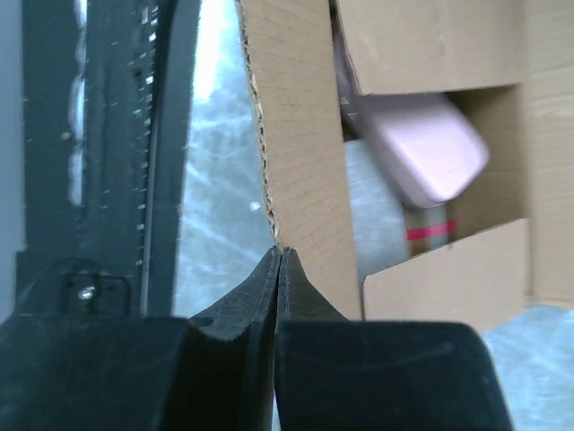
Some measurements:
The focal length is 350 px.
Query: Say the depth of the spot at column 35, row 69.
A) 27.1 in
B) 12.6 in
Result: B)
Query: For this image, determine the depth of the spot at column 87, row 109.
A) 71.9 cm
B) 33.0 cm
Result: B)
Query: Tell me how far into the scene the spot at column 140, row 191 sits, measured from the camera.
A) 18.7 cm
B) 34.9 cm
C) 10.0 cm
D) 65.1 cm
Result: B)
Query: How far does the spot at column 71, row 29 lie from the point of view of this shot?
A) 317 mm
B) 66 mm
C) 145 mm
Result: A)
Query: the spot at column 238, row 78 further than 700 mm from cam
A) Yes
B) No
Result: B)
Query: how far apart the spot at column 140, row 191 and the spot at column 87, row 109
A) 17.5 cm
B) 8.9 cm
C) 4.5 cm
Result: B)
